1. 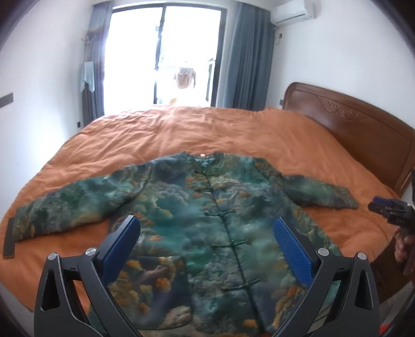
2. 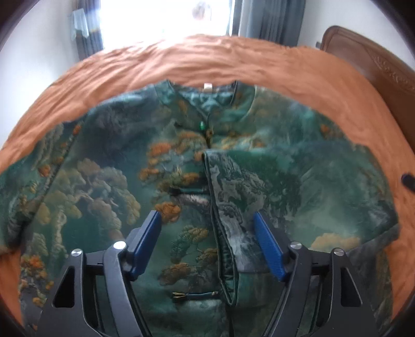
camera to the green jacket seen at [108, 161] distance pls That's 16.2 centimeters.
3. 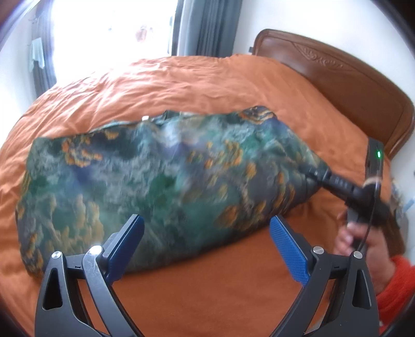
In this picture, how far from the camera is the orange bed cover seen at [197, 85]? Roughly 59.3 centimeters from the viewpoint.
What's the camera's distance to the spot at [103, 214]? I'd say 15.8 centimeters.
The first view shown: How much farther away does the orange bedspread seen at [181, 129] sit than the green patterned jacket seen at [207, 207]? Close to 49.9 centimeters.
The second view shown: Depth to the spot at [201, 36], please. Approximately 79.0 centimeters.
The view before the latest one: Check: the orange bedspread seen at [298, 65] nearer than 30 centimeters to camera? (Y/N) N
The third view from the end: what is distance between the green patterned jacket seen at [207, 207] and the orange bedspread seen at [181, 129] It comes to 62.1 centimeters.
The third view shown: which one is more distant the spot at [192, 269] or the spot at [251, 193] Probably the spot at [251, 193].
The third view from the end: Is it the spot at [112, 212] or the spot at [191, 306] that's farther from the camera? The spot at [112, 212], by depth.
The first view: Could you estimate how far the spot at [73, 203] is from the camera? Depth: 29.5 centimeters.
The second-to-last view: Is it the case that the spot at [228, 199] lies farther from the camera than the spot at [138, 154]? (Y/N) N
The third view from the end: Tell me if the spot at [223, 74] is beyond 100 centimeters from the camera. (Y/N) Y
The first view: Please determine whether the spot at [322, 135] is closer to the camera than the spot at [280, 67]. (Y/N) Y
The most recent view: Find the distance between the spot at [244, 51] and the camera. Estimated at 187.0 centimeters.
